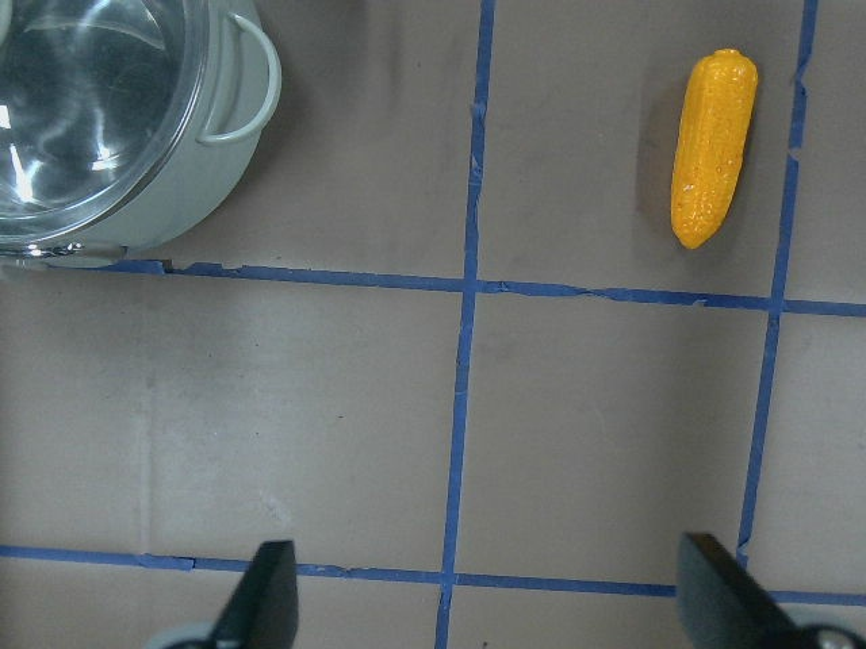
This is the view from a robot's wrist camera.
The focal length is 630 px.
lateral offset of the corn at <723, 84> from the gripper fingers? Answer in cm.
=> Roughly 18.2 cm right for the corn at <723, 84>.
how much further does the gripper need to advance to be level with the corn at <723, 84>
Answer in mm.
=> Looks like 282 mm.
